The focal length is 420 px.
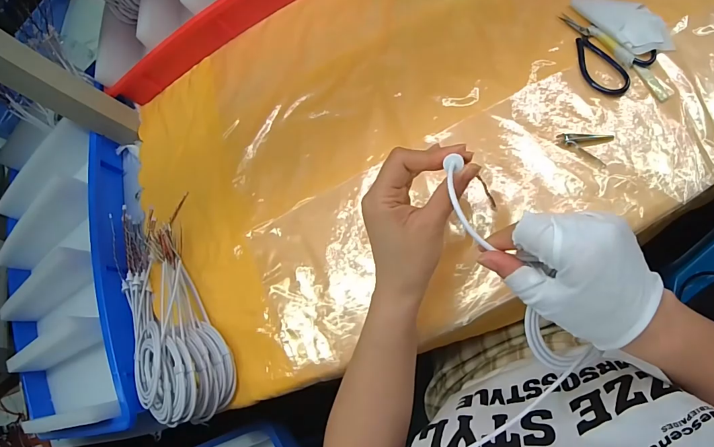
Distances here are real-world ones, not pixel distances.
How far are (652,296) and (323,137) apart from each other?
1.175 ft

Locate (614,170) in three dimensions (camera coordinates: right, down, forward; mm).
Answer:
(243, -49, 338)

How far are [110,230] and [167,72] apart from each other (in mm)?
242

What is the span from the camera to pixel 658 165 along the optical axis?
0.319 metres

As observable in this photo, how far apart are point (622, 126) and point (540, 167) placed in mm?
100

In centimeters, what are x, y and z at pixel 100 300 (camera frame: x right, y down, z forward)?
(-33.2, 9.9, 45.1)

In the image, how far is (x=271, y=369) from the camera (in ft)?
1.396

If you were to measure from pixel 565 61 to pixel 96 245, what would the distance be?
0.603 meters

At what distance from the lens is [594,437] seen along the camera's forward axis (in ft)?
0.738

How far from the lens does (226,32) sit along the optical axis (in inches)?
20.92

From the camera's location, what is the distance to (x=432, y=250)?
29.4cm

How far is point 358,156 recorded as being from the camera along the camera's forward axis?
43.4cm

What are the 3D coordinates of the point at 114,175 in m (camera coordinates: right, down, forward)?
(-0.371, -0.065, 0.549)

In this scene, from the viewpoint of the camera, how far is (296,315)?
0.427 metres

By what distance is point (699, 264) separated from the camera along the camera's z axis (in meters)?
0.503

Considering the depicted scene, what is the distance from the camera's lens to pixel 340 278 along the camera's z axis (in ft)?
1.378
